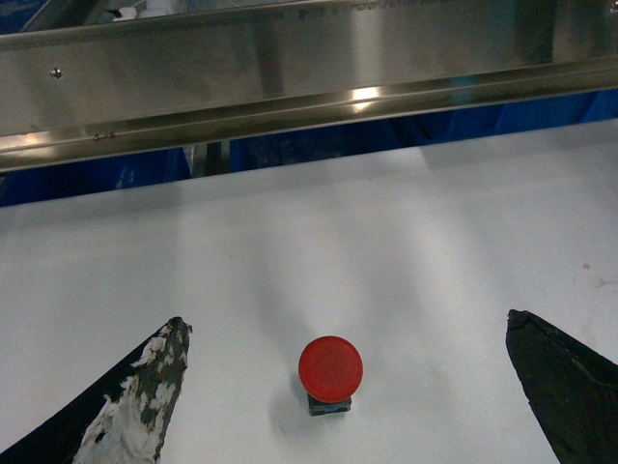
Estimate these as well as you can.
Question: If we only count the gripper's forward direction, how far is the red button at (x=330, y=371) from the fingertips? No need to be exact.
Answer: 8 cm.

